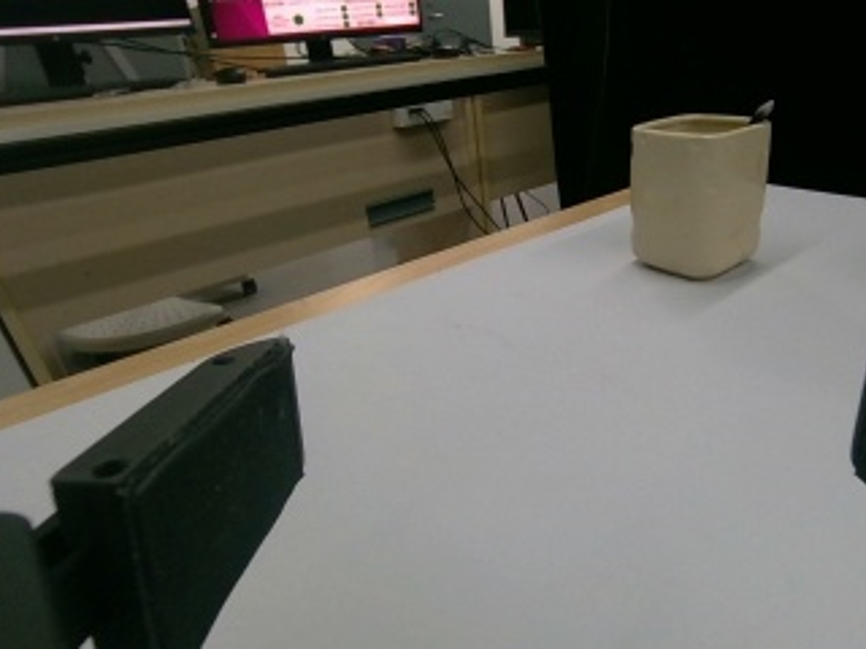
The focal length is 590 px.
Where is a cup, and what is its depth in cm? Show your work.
Location: (696, 190)
Edge pixels: (631, 190), (764, 190)
Apparent size = 764 − 631 = 133 px
Physical size ≈ 9.6 cm
Depth = focal length × physical size ÷ apparent size = 590 × 9.6 ÷ 133 = 42.6 cm
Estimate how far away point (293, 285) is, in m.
2.165
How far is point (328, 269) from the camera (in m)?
2.286
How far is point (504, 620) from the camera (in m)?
0.202
